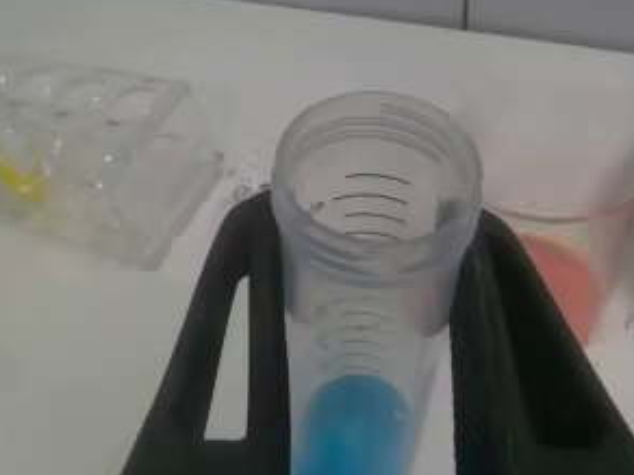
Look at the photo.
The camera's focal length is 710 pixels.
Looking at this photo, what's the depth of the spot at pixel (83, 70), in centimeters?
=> 53.7 centimeters or so.
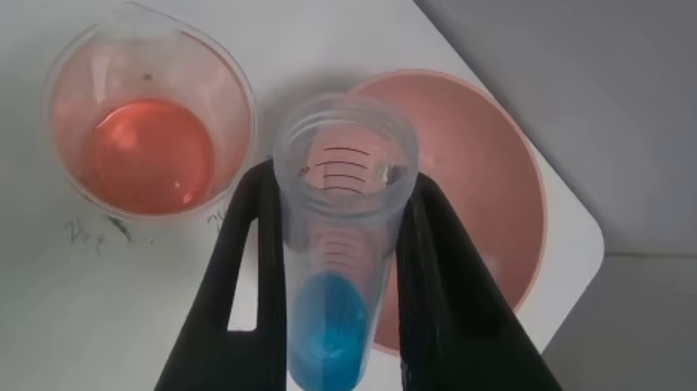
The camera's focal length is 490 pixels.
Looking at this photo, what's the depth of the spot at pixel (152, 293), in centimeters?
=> 26.5 centimeters or so.
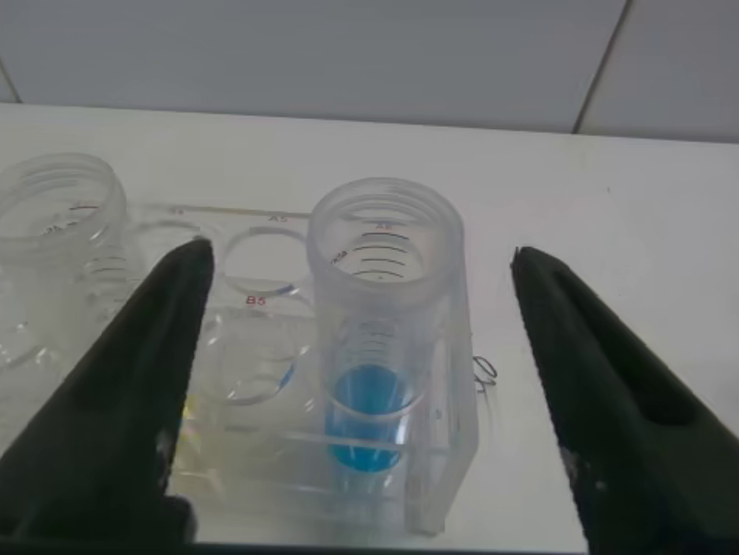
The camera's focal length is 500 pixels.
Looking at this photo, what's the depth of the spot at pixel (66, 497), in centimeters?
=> 6.0 centimeters or so.
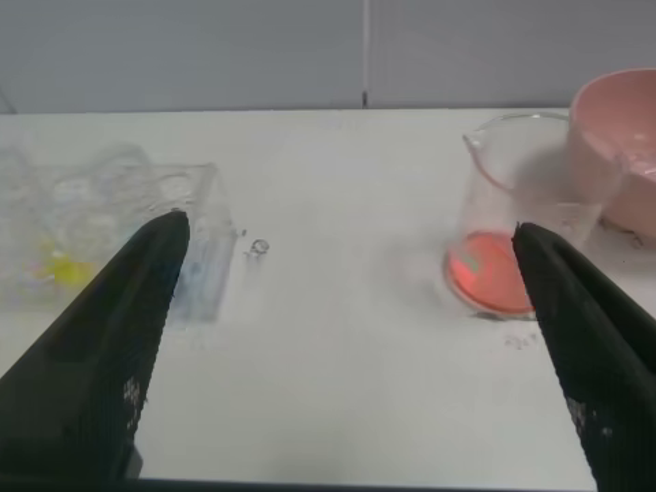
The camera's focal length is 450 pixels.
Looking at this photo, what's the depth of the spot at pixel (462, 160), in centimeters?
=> 40.4 centimeters or so.
